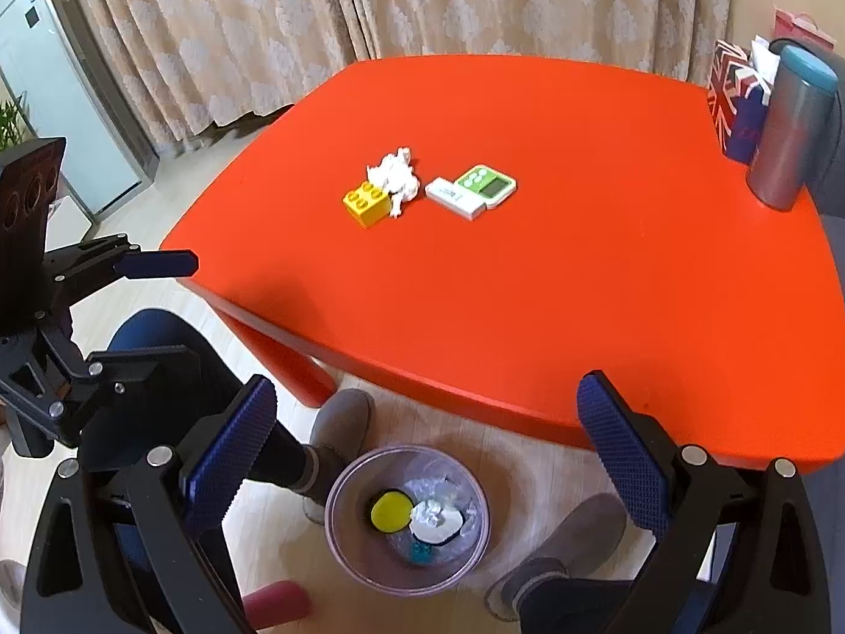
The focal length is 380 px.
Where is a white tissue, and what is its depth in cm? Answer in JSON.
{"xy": [395, 177], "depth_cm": 33.9}
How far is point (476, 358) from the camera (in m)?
0.232
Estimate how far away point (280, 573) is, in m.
0.510
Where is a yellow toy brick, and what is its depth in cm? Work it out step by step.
Location: (368, 204)
Endpoints: (351, 214), (385, 192)
Span in pixels = sqrt((385 - 351)^2 + (214 - 192)^2) = 40 px
Actual span ≈ 3.5 cm
Distance = focal length * actual span / span in pixels = 380 * 3.5 / 40 = 33.2 cm
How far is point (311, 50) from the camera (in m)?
1.201
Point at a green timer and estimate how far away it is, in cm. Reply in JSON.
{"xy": [486, 182], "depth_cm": 32.4}
